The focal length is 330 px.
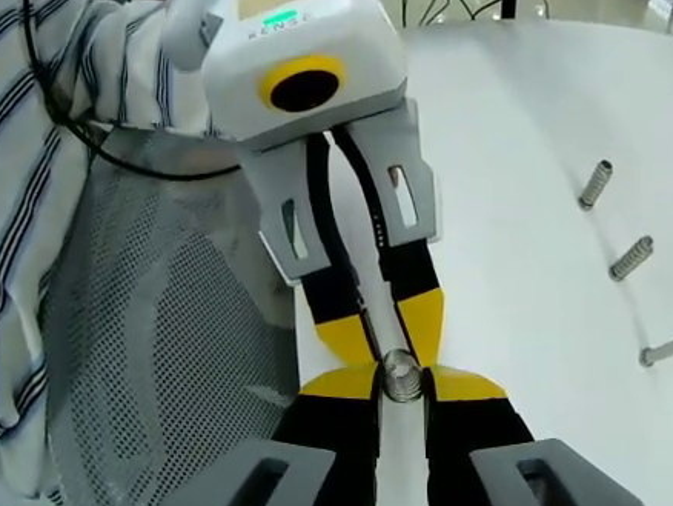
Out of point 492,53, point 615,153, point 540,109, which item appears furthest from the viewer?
point 492,53

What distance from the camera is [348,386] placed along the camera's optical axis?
0.312ft

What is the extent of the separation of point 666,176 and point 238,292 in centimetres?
46.9

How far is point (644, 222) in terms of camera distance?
0.207 meters

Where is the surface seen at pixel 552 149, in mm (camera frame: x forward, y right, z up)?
(273, 223, 106)

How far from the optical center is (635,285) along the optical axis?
0.623ft

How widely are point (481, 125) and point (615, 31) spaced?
19.35 inches

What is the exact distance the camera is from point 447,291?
24.3 cm

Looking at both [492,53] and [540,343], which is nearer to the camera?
[540,343]

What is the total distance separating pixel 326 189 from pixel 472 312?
0.154 m

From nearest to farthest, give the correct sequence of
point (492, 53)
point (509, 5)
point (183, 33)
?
point (183, 33) < point (492, 53) < point (509, 5)

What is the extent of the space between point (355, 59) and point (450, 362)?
0.679ft

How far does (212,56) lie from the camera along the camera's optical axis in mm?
78

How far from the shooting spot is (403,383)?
116 millimetres

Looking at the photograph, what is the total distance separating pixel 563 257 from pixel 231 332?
0.931 ft

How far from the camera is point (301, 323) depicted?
0.265m

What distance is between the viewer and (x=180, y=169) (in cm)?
25.9

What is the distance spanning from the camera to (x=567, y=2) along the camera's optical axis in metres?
1.732

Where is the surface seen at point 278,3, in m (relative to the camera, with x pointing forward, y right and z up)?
(0.073, -0.021, 0.070)

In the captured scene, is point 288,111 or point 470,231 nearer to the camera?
point 288,111

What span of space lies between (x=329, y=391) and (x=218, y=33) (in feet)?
0.370

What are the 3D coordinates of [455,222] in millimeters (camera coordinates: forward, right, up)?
(267, 103, 26)
